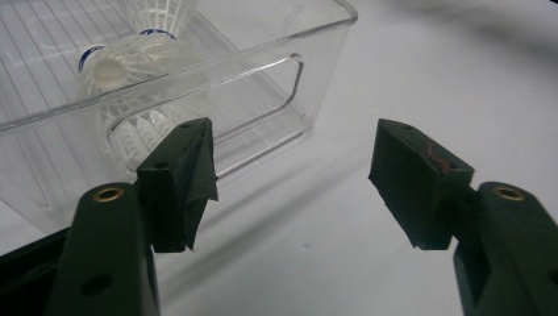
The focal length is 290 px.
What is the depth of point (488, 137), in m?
0.224
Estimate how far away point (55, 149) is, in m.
0.152
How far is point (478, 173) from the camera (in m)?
0.199
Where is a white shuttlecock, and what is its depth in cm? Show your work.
Position in the image: (154, 16)
Edges: (126, 19), (188, 19)
Size in pixels = 188 - 126 = 62 px
Physical size: about 4.0 cm
Depth = focal length * physical size / size in pixels = 290 * 4.0 / 62 = 18.7 cm
